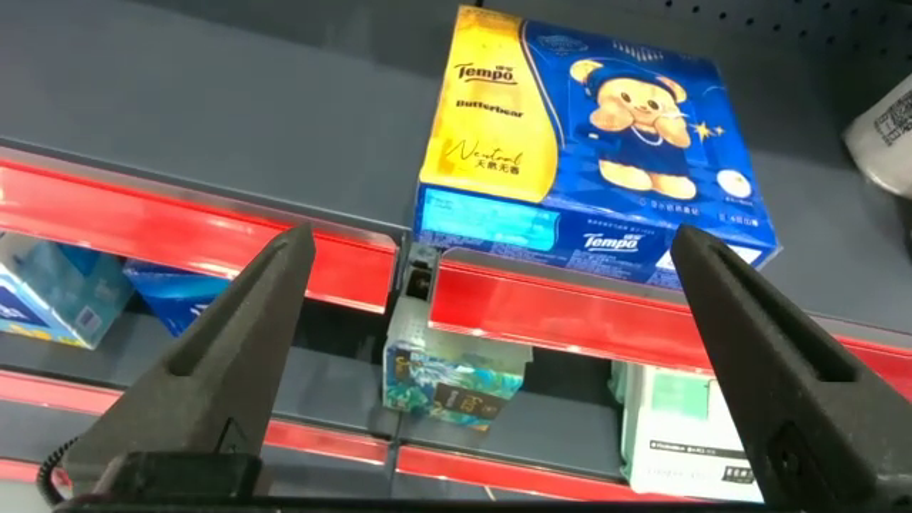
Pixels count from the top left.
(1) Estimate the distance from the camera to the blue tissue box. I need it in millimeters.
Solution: Approximately 215 mm
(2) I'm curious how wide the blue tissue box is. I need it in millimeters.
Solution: Approximately 155 mm
